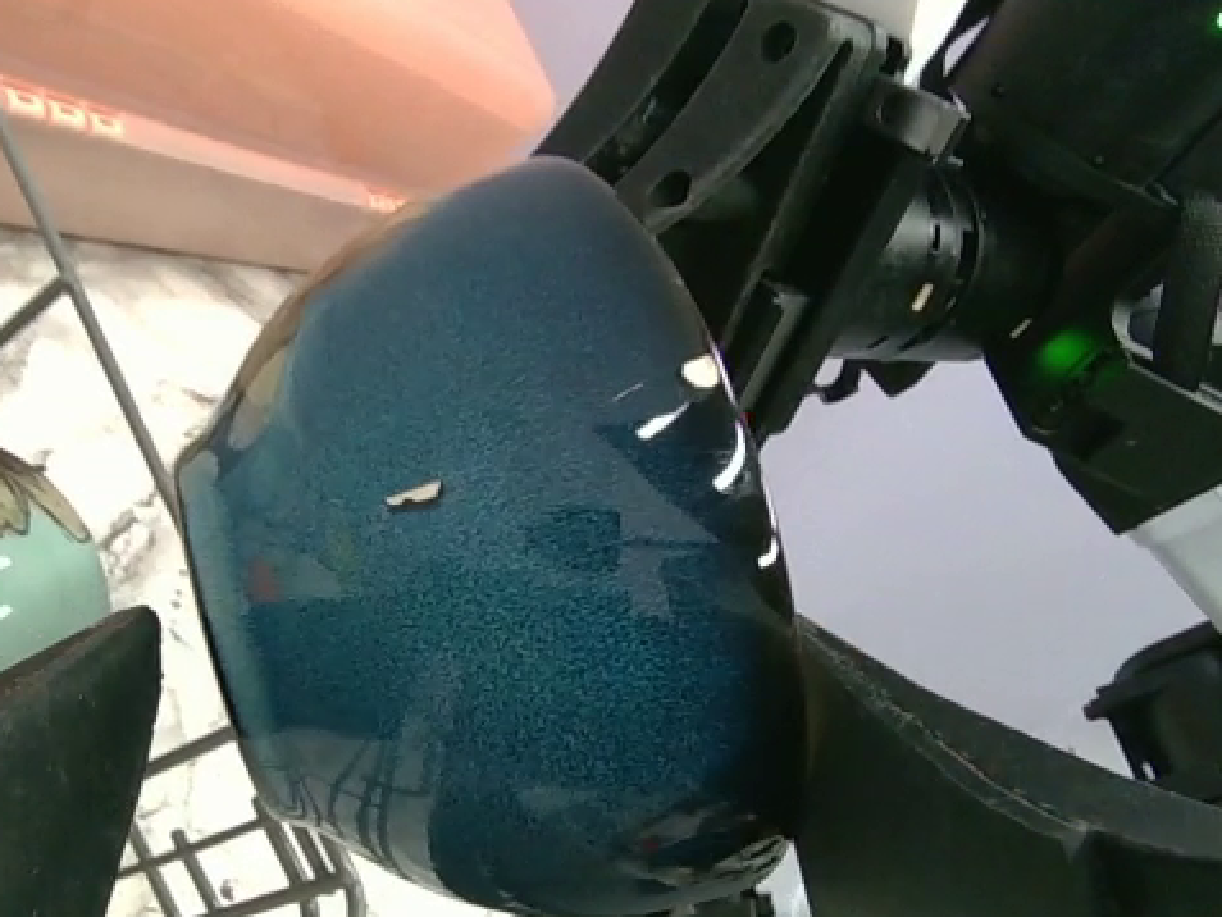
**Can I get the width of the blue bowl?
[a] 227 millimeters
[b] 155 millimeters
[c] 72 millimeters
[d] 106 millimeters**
c

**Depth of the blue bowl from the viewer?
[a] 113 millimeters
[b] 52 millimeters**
a

